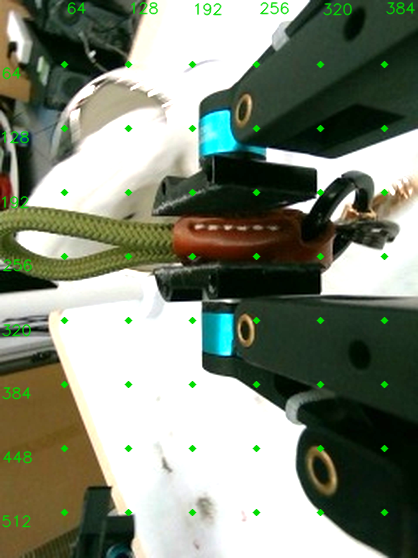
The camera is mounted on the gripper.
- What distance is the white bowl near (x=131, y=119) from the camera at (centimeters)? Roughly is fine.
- About 20 centimeters
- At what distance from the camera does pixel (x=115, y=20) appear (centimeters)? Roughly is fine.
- About 148 centimeters
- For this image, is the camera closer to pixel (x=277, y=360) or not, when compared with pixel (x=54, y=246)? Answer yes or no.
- Yes
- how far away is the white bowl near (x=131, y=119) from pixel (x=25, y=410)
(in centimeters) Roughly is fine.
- About 189 centimeters
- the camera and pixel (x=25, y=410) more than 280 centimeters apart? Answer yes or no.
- No
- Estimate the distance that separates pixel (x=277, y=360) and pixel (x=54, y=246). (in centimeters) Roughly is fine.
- About 17 centimeters
